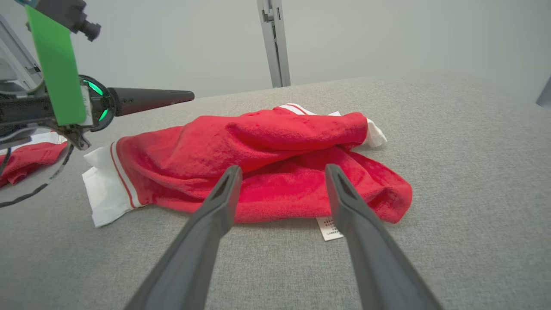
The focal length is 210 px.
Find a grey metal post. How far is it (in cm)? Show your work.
Pixel: (273, 43)
Opposite edges: (264, 44), (285, 41)
Apparent size = sqrt((285 - 264)**2 + (44 - 41)**2) = 21 px
True size ~ 7.6 cm
Distance from the camera = focal length * true size / apparent size = 210 * 7.6 / 21 = 76.0 cm
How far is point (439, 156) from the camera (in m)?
0.238
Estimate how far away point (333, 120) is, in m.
0.208
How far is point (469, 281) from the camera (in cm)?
15.3
